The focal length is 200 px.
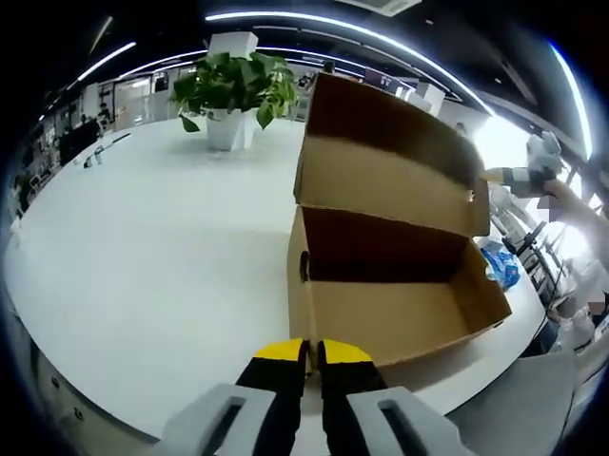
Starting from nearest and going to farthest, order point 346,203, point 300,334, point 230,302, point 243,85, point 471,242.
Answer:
point 300,334 → point 230,302 → point 346,203 → point 471,242 → point 243,85

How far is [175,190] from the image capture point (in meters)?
0.315

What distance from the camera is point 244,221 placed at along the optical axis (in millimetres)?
298

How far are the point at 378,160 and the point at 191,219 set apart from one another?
288 millimetres

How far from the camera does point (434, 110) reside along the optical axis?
3.876 meters

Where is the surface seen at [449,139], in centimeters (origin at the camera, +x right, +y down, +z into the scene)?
(20.8, -16.7, 22.1)

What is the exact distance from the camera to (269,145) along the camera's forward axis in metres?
0.553

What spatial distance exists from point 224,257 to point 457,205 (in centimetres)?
37.2

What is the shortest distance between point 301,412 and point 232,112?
1.887 ft

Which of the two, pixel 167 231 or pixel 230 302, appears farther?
pixel 167 231

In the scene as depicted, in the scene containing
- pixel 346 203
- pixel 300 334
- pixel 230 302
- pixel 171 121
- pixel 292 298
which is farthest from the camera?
pixel 171 121

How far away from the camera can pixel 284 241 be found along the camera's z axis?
0.945 feet

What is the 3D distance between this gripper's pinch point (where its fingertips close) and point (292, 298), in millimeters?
61

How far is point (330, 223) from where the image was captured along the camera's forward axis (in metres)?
0.209

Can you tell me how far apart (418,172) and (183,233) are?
35.7 centimetres

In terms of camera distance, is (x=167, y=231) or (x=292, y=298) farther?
(x=167, y=231)

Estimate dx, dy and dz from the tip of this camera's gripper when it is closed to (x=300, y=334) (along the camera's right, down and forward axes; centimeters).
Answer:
(-0.8, 1.4, 1.4)

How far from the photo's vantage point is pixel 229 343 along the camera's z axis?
0.173m

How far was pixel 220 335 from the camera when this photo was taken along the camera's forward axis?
0.176 m

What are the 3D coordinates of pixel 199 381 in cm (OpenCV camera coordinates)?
(-10.9, 12.7, 13.6)

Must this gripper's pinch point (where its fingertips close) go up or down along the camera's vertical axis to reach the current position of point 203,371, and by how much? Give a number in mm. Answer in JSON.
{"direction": "down", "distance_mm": 69}

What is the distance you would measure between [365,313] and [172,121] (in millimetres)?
1207

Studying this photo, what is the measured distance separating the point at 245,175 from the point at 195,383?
39.2 centimetres

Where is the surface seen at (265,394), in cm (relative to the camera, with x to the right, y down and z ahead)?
(-1.7, 5.2, 5.6)

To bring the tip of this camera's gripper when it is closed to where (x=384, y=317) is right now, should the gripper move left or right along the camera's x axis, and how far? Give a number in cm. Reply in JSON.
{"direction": "right", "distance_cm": 8.7}

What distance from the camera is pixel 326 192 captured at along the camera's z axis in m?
0.223
